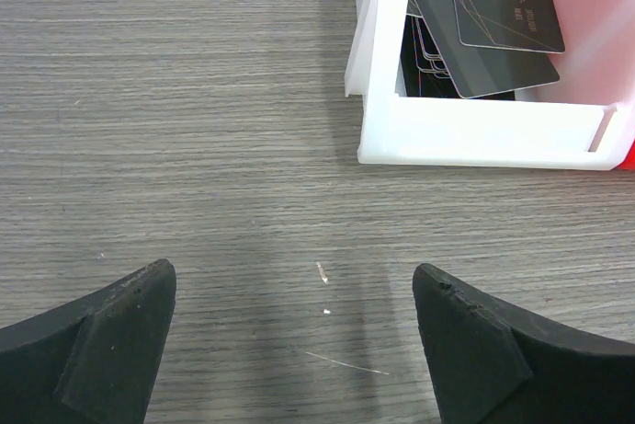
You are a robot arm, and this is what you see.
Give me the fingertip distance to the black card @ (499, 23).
164 mm
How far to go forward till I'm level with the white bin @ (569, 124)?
59 mm
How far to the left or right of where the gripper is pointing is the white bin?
119 mm to the right
